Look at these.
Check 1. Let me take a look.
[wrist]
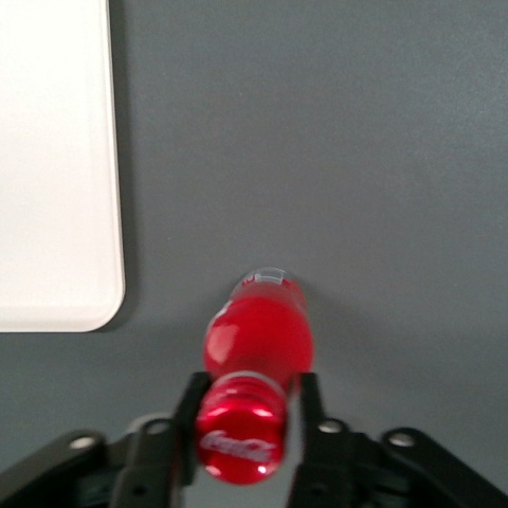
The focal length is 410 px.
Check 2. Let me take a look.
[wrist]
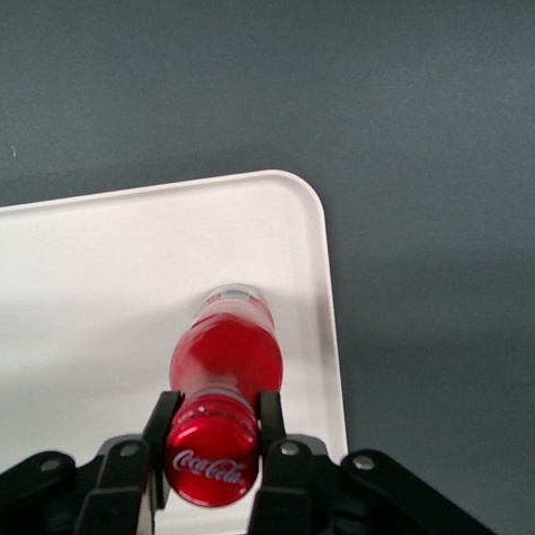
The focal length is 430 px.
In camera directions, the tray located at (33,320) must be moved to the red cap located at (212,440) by 5 in right, 0 in down and 7 in back.
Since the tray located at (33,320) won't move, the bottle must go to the left in the image to meet it.
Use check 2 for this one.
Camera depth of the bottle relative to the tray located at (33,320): closer.
